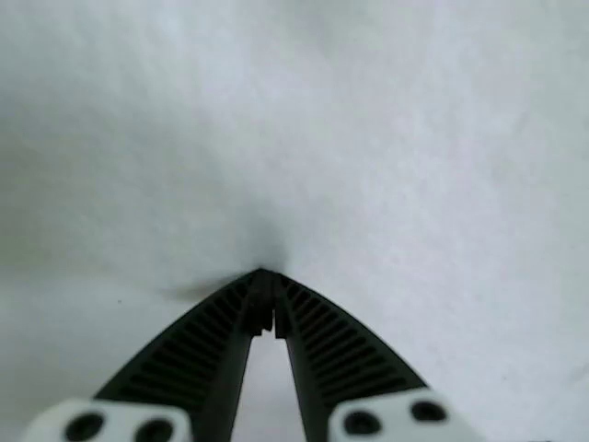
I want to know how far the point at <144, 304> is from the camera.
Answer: 14.7 cm.
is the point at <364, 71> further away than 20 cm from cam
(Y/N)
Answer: N.
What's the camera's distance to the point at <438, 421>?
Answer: 7.7 cm.
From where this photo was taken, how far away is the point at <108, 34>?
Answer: 10.2 cm.
